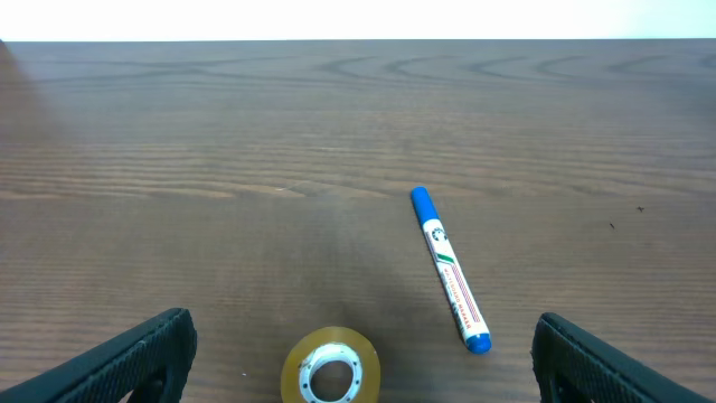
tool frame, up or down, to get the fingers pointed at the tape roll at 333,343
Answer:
Down.
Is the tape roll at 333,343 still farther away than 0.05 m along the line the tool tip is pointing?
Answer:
Yes.
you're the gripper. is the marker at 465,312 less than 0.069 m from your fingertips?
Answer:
No.
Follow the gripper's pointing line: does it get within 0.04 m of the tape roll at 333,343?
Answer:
No.
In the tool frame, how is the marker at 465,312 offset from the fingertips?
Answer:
0.068 m to the right; 0.093 m down; 0.107 m forward.
